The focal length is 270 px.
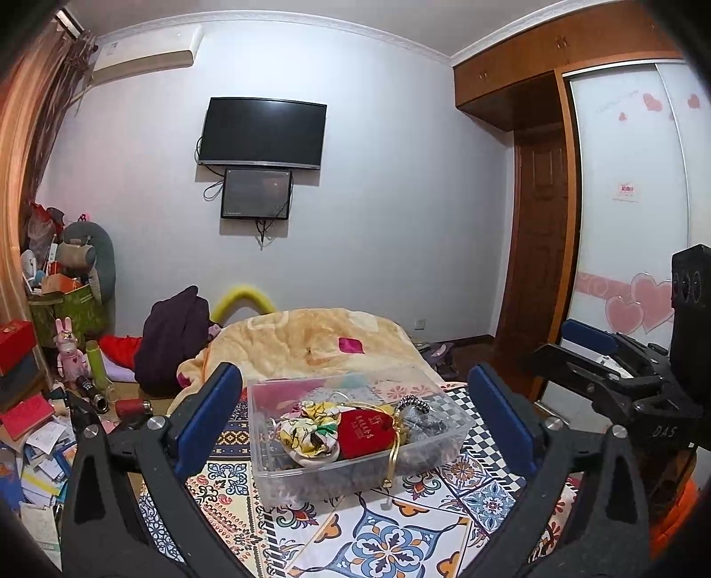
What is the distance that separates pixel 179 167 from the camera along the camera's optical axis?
4.104 feet

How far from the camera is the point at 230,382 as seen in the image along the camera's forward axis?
0.10m

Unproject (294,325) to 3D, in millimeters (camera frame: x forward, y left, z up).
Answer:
(906, 210, -130)

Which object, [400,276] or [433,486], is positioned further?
[400,276]

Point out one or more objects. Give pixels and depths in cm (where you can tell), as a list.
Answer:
- floral scrunchie (307, 434): 21.8 cm
- folded yellow blanket (311, 340): 87.7 cm
- wardrobe (622, 200)
- clear plastic box (449, 438)
- black-and-white hair tie (413, 403)
- dark garment (171, 340): 72.0 cm

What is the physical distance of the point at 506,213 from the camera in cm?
217.6

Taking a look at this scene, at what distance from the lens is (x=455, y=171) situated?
190.1cm

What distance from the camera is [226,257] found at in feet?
4.87

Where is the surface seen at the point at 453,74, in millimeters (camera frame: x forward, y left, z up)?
(1711, -834, 1839)

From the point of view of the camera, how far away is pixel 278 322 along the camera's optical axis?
905 mm

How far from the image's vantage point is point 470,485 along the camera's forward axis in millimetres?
254

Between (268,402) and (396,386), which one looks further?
(396,386)

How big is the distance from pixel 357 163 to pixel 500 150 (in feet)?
4.77

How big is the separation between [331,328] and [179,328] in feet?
1.75

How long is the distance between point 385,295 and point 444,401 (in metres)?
1.58

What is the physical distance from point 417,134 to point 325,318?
154.8 cm

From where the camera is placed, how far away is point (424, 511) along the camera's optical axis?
22.0 cm

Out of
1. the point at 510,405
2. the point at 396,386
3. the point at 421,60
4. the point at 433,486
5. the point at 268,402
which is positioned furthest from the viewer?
the point at 421,60
